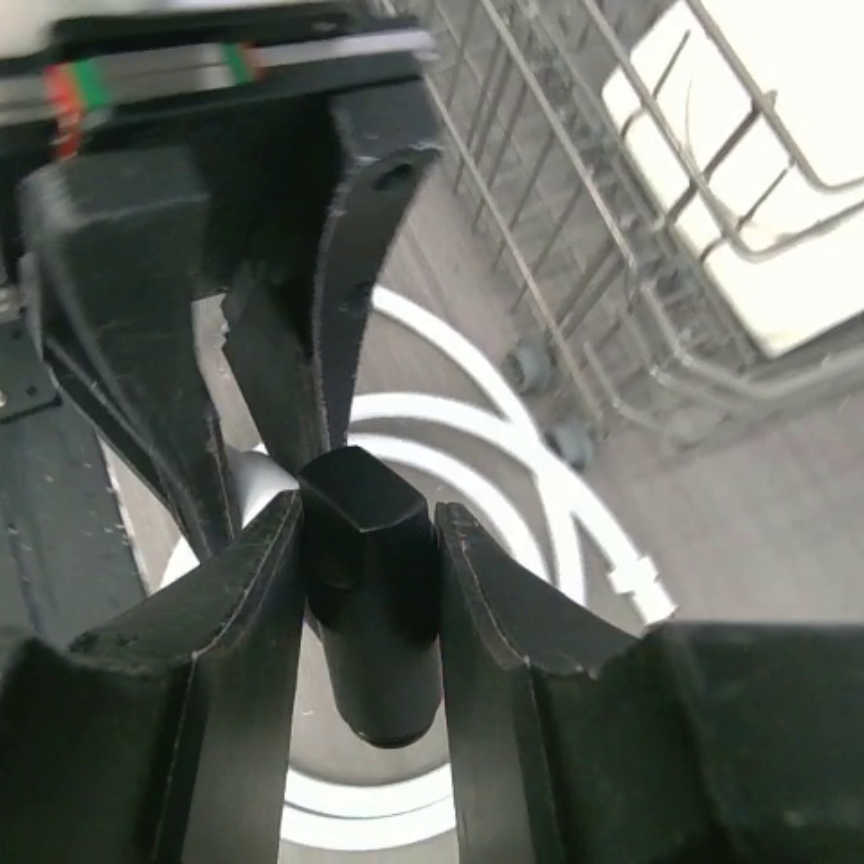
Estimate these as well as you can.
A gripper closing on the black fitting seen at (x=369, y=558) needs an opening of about 0.7 inches.
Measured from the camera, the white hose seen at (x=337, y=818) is 13.5 inches away.
